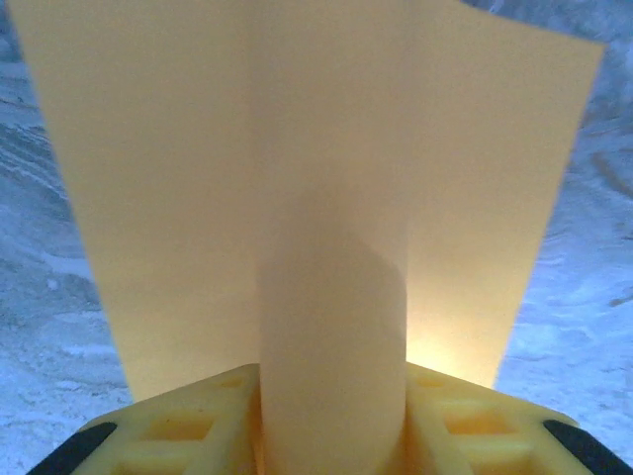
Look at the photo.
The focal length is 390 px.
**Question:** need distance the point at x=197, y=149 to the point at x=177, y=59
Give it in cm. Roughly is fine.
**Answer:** 2 cm

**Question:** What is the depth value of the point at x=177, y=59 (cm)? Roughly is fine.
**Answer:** 9 cm

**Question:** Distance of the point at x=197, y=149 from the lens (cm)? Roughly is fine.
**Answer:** 10 cm

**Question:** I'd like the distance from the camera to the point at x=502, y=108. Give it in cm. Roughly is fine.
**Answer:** 10 cm

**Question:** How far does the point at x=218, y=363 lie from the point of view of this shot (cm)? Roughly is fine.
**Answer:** 11 cm

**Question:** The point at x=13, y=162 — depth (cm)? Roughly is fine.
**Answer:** 9 cm

